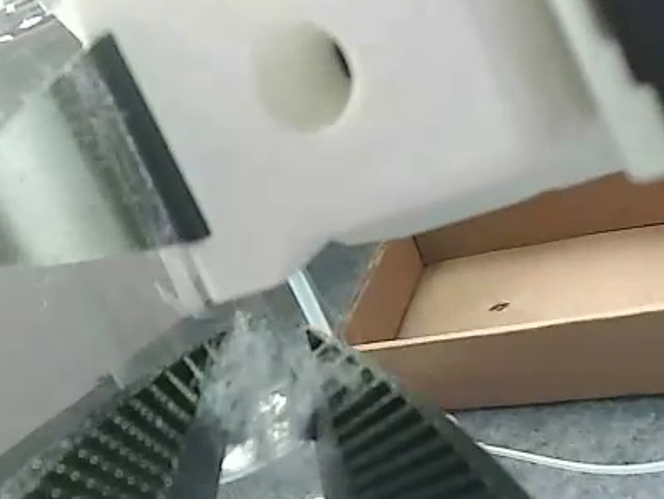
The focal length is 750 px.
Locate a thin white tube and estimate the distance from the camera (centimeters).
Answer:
(614,469), 29.5 centimeters

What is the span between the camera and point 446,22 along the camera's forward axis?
71 mm

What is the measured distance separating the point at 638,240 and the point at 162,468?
1.281ft

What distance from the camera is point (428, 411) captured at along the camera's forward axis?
0.350ft

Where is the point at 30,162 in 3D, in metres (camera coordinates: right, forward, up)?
(-0.039, 0.095, 0.011)

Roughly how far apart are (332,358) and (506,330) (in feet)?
0.725

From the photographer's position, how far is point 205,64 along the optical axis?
7.7cm

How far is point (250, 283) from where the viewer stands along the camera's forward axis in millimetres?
86

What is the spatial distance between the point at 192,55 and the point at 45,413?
480mm

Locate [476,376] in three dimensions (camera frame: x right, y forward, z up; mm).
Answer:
(64, 343, -56)

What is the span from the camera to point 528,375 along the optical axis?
33.5cm

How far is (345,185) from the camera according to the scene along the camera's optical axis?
79mm

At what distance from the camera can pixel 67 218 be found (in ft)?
0.310

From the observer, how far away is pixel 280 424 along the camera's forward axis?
113 millimetres

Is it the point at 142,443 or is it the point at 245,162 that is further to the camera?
the point at 142,443

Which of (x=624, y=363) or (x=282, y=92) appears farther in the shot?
(x=624, y=363)

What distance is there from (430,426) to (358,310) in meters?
0.302

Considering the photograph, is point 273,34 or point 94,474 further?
point 94,474
